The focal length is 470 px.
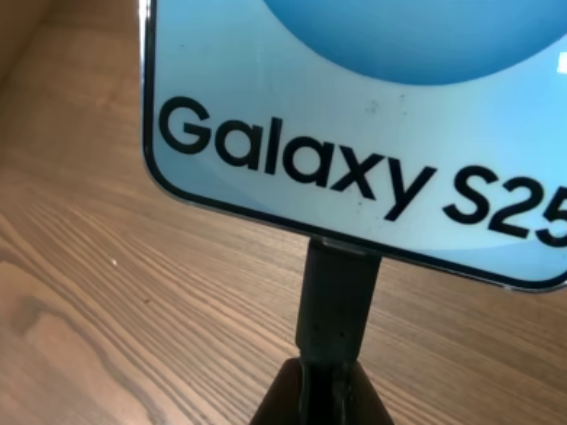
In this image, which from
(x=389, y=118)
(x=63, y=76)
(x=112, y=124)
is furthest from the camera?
(x=63, y=76)

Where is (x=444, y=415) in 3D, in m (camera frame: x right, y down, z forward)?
(0.109, 0.137, 0.309)

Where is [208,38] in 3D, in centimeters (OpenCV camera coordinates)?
(-1.0, -2.3, 6.3)

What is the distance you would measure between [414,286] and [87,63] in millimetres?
558

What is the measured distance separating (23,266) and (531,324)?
54.6cm

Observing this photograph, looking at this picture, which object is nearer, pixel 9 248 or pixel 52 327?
pixel 52 327

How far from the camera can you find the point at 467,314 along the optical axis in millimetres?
323

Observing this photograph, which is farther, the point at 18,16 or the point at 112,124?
the point at 18,16

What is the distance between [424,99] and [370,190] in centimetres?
1.4

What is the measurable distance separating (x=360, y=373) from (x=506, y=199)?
0.042 meters

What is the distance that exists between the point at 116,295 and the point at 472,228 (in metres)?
0.479

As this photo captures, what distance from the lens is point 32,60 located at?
75.1cm

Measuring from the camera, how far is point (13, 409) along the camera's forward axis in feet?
1.659

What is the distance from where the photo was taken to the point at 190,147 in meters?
0.069

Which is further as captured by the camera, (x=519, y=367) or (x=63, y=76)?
(x=63, y=76)

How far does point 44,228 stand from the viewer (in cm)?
58.6

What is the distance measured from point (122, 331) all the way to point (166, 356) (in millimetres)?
62

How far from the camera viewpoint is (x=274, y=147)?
0.066m

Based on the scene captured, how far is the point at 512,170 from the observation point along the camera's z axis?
5.8 centimetres

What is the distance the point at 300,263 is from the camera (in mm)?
403

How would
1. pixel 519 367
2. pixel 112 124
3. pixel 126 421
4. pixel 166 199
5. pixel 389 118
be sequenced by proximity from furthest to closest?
pixel 112 124 > pixel 166 199 > pixel 126 421 > pixel 519 367 > pixel 389 118

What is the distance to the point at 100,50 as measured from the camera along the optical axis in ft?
2.198

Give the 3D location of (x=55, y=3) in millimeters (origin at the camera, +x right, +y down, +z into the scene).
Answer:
(-363, -336, 780)
